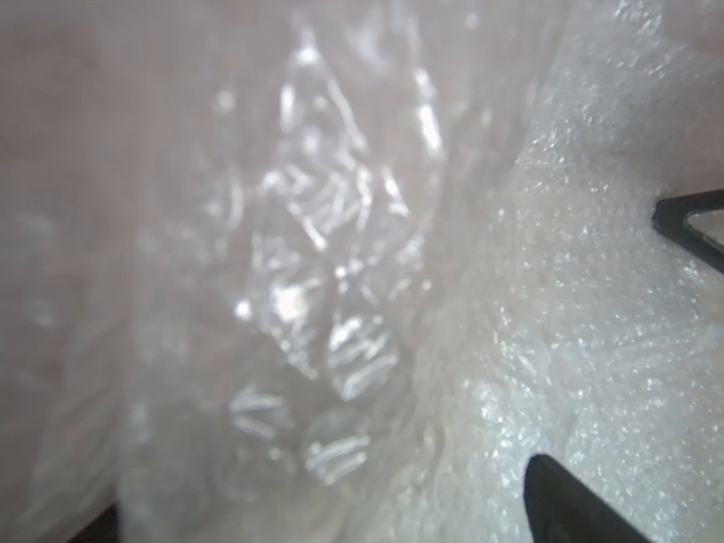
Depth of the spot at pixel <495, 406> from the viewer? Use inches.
5.5 in

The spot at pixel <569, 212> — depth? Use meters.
0.159 m

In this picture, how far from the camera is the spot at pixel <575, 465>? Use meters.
0.163 m

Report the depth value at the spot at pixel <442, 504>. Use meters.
0.129 m

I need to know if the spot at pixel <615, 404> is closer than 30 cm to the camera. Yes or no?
yes

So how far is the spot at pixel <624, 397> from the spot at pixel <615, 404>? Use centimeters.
0.8 cm

